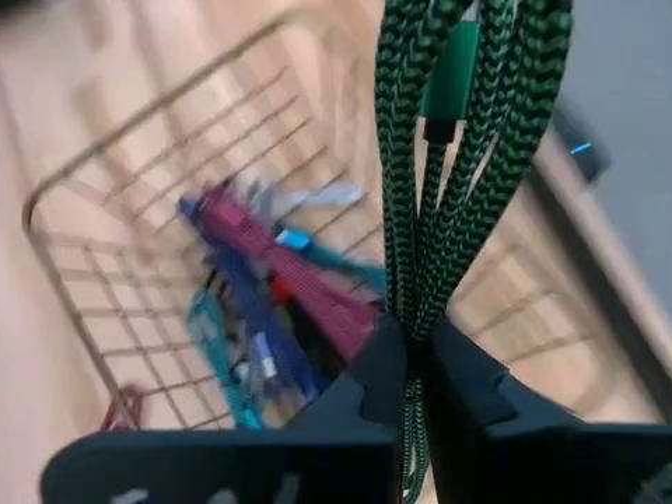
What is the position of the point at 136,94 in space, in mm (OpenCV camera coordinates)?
(-189, -150, 448)

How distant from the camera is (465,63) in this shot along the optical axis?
82 millimetres

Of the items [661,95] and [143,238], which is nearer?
[143,238]

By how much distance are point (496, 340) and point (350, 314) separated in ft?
0.395

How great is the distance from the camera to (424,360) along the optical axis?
91mm

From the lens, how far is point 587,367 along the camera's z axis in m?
0.321

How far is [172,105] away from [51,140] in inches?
4.85

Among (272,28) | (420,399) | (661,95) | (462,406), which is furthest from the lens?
(661,95)

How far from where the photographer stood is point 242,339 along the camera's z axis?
0.323 m

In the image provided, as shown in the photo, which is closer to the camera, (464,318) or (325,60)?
(464,318)

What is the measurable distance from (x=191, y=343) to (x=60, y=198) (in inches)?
7.53

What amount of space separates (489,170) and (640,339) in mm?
308

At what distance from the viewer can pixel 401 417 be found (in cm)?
6.1

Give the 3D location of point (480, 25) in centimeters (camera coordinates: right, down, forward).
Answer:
(2.6, -4.0, 7.9)

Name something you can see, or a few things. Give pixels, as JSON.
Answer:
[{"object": "wire basket", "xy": [109, 184]}, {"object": "folded green-and-black braided cable", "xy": [465, 156]}]

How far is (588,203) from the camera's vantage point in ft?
1.112

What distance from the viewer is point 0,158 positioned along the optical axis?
457 millimetres

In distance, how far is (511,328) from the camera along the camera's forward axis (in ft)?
1.105
